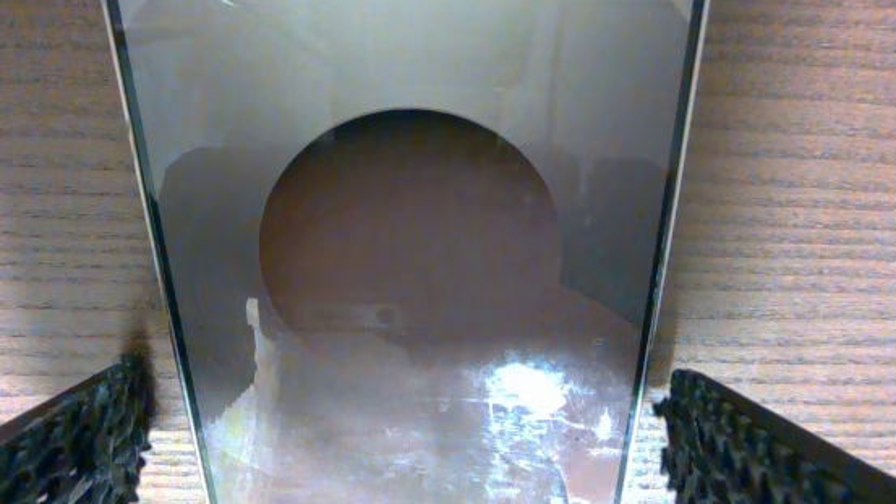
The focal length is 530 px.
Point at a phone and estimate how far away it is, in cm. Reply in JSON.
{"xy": [409, 81], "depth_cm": 7.6}
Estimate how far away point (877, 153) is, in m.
0.087
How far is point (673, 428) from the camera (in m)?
0.095
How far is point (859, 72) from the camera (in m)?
0.082
